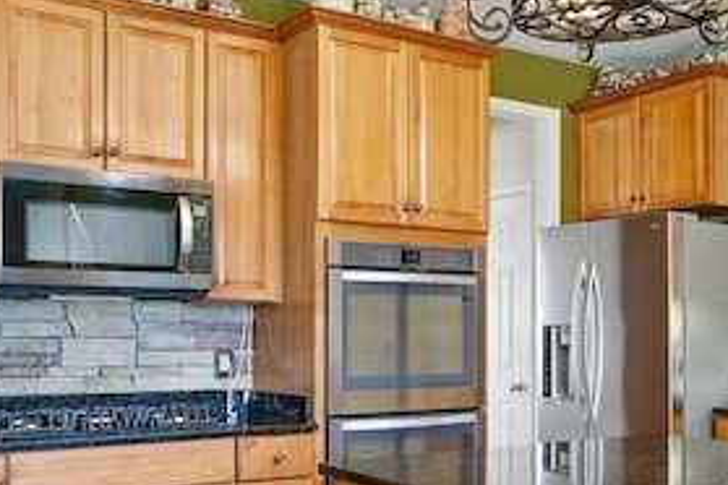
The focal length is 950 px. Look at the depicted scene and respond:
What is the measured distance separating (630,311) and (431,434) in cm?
119

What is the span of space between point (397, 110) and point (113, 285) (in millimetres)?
1328

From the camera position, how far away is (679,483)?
2.00m

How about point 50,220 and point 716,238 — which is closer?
point 50,220

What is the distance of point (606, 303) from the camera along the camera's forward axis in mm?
4475

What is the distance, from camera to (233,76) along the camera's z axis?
3.94 meters

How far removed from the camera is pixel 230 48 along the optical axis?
3.93 metres

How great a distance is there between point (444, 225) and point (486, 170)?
1.10 ft

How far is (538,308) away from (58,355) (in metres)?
2.38

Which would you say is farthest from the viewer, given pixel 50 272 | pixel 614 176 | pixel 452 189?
pixel 614 176

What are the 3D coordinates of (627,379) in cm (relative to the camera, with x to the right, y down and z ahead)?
(124, 64, 432)

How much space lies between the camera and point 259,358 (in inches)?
162

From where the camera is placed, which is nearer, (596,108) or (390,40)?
(390,40)

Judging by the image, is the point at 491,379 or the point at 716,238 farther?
the point at 491,379

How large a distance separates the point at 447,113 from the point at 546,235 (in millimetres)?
1112

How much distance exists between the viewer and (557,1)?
2331 millimetres

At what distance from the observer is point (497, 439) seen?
17.2 ft

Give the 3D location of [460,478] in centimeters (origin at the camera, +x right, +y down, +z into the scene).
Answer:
(22, 54, 209)

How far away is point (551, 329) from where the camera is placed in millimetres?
4760

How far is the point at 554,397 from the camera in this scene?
15.3 feet

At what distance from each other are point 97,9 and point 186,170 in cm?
65

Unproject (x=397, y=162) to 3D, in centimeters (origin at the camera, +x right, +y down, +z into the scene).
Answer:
(15, -32, 391)

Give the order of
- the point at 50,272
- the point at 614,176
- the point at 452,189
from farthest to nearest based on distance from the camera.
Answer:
1. the point at 614,176
2. the point at 452,189
3. the point at 50,272
